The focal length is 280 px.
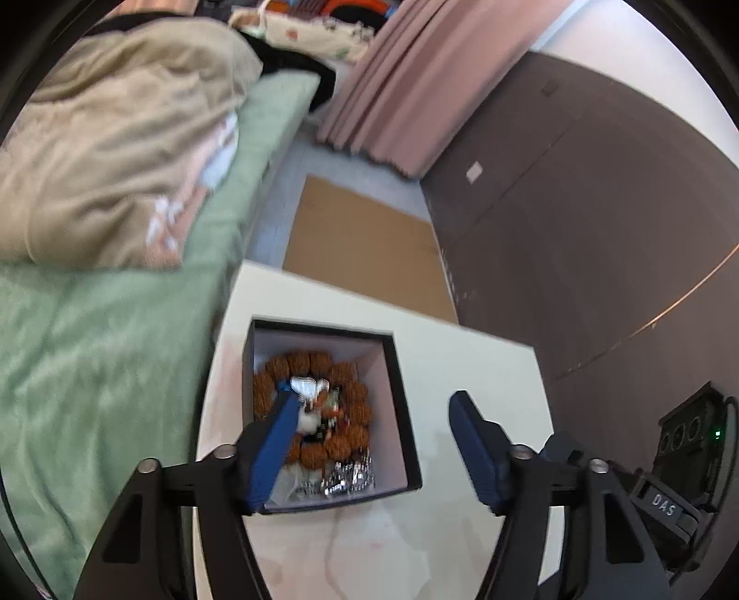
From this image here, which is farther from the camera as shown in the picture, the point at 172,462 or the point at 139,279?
the point at 139,279

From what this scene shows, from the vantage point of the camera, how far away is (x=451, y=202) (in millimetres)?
1286

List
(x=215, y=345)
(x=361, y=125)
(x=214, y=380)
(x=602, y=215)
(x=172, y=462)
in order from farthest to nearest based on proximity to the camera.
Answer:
(x=361, y=125), (x=602, y=215), (x=215, y=345), (x=214, y=380), (x=172, y=462)

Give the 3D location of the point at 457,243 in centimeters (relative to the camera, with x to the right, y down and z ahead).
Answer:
(38.1, -34.3, 118.8)

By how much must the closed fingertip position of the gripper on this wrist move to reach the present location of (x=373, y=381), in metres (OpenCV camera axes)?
(0.001, 0.013, 0.088)

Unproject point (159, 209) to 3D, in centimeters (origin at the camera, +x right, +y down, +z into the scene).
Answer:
(-18.6, -9.8, 18.4)

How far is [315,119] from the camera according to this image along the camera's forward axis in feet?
3.960

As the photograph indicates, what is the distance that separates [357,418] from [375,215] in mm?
1145

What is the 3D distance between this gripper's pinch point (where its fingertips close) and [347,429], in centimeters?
6.7

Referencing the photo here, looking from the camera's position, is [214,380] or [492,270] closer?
[214,380]

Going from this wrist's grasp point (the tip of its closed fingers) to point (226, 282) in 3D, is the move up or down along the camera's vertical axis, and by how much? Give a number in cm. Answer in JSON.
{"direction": "up", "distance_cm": 7.3}

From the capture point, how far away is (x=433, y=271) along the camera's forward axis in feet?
3.875

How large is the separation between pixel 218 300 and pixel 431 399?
0.741ft

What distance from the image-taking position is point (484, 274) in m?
1.008

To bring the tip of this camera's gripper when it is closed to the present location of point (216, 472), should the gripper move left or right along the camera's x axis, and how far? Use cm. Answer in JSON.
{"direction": "left", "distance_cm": 4.3}

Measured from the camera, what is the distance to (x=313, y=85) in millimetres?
715

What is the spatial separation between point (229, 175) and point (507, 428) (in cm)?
47.8

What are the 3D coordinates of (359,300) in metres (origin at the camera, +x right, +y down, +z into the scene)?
(-0.013, -0.021, 0.291)

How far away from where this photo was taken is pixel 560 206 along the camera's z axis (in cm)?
72.2

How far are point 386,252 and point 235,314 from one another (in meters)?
0.934

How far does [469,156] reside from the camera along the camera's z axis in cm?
120.9

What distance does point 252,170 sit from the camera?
0.340 metres

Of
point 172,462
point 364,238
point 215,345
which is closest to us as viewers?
point 172,462

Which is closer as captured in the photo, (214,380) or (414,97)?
(214,380)

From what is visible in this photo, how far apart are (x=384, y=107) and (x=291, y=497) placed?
61.54 inches

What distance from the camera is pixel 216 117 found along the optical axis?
289mm

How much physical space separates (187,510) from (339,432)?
0.123 m
